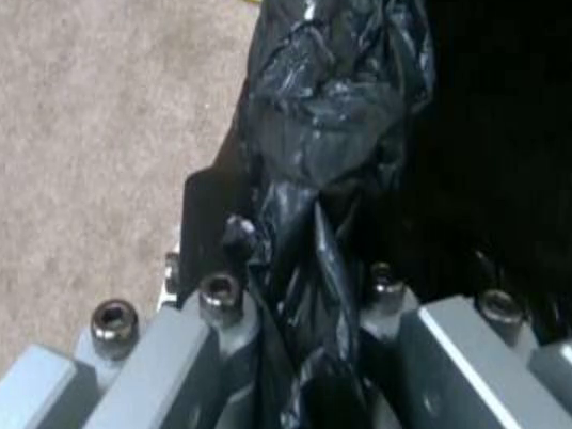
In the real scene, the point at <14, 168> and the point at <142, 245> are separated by 167 mm, point to point.
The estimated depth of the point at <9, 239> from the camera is 481 mm.
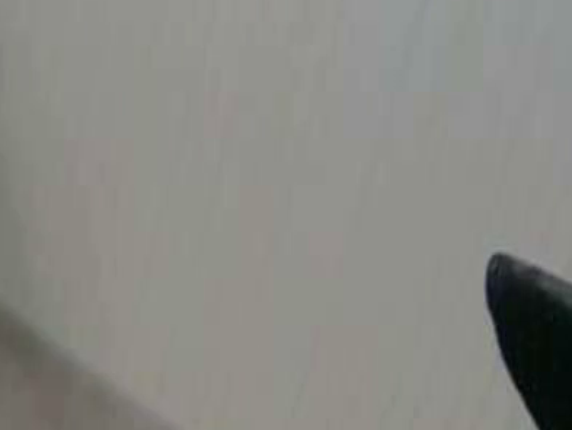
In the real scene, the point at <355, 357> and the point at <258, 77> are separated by 298 mm, point to point.
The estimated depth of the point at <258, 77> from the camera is 948 mm.
